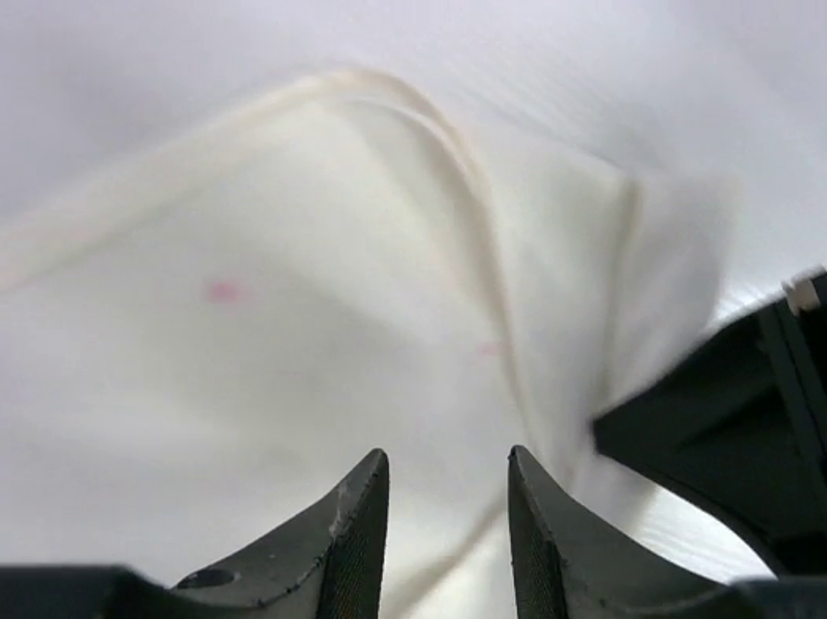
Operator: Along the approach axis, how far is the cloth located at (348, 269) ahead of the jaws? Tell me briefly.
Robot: 7.7 centimeters in the pointing direction.
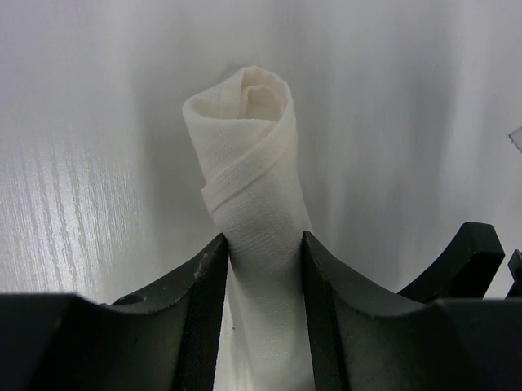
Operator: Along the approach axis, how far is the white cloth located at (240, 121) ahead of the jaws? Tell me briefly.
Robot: 2.1 centimeters in the pointing direction.
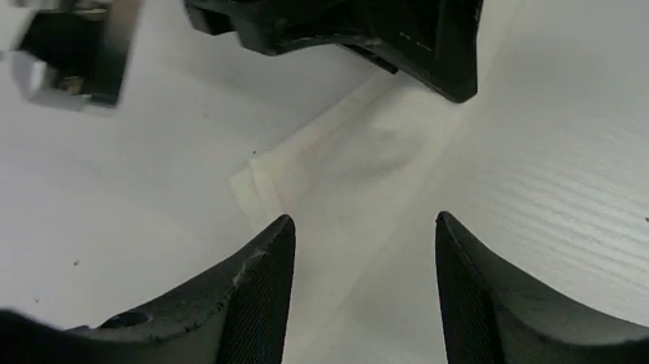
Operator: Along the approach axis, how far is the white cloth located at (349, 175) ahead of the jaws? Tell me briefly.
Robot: 7.2 centimeters in the pointing direction.
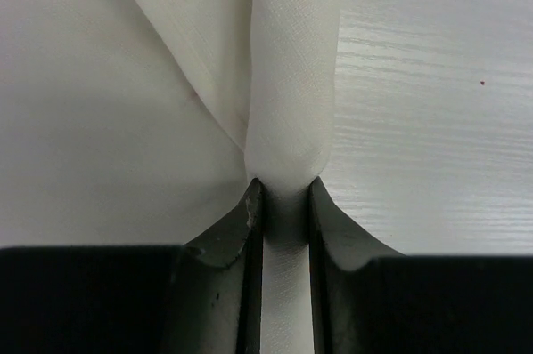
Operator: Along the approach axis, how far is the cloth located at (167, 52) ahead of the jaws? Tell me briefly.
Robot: 3.9 centimeters in the pointing direction.
